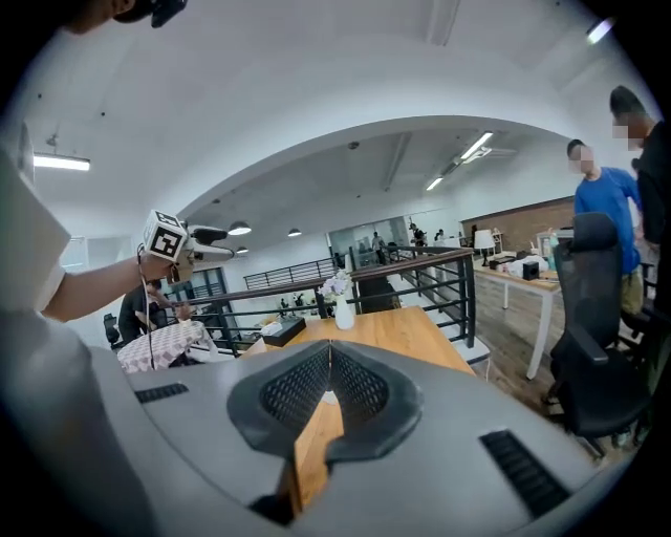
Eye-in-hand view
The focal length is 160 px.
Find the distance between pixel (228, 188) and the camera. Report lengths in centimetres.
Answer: 146.3 centimetres
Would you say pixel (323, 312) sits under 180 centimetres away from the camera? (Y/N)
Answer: Y
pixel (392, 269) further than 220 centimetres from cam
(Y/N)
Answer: N
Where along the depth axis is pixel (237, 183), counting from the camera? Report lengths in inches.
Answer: 56.3 inches
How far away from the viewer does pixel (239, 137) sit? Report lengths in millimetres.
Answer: 1256 millimetres
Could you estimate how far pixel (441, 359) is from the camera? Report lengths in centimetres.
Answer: 43.8 centimetres
